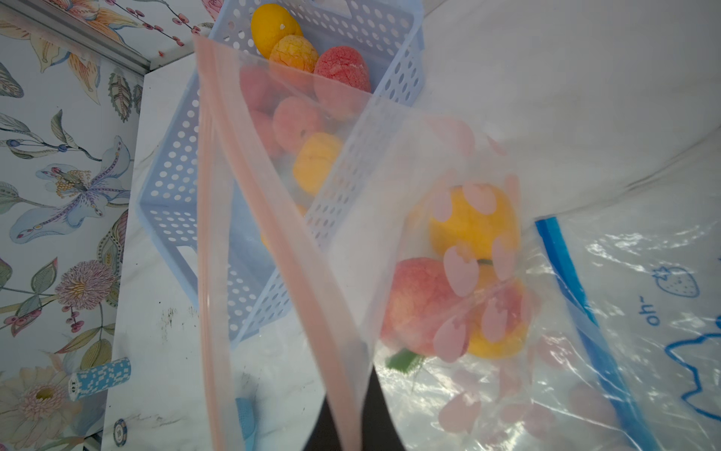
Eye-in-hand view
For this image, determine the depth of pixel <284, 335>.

31.8 cm

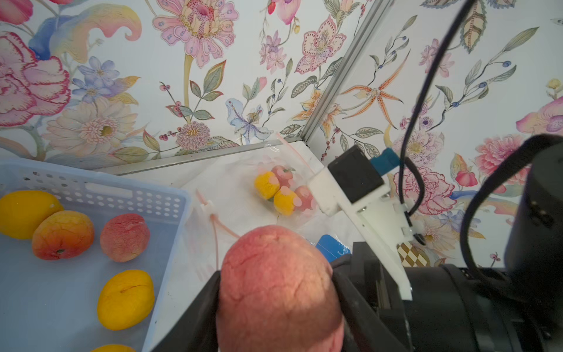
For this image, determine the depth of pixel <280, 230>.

10.6 cm

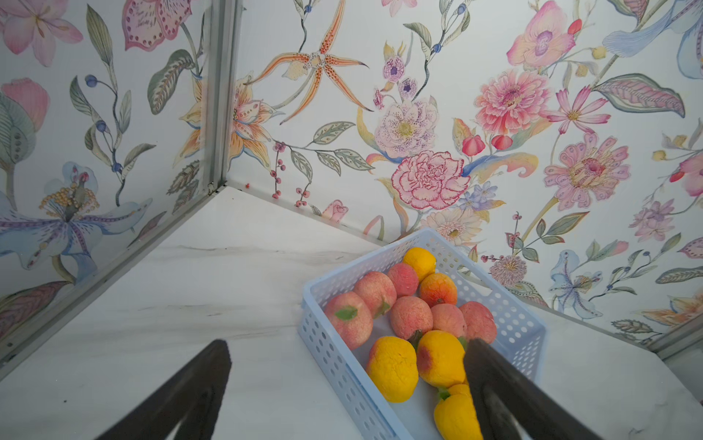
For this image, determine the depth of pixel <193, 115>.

43.6 cm

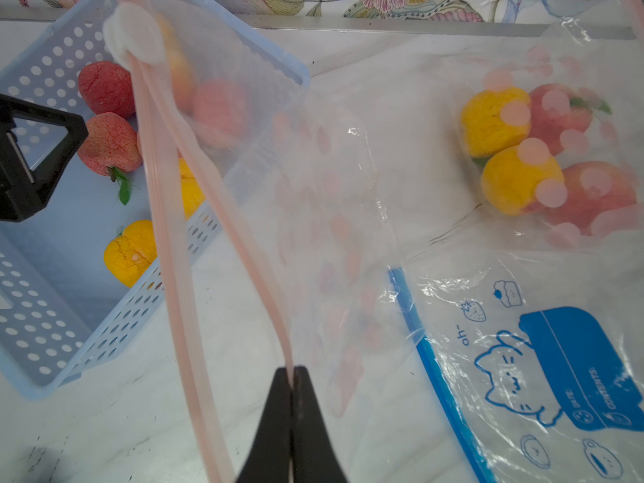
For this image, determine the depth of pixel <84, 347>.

18.6 cm

